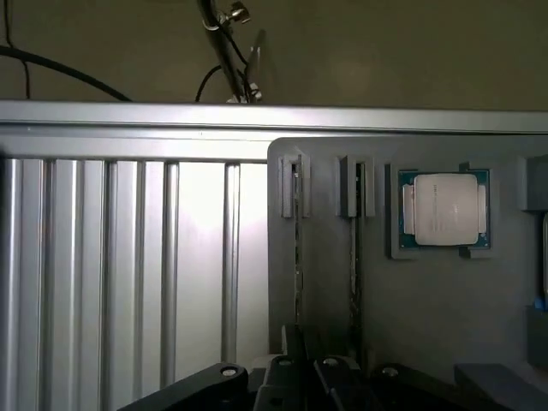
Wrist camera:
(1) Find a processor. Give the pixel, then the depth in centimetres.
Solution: (x=443, y=209), 19.6 cm
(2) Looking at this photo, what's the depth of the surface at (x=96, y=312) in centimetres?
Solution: 21.9
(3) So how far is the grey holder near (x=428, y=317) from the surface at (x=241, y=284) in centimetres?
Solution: 12.0
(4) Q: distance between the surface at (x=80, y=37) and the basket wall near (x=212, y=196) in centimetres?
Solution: Basket wall not visible
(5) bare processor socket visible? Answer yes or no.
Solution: No
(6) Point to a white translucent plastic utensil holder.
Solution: White translucent plastic utensil holder not visible
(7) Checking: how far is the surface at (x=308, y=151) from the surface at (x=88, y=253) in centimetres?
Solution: 15.7
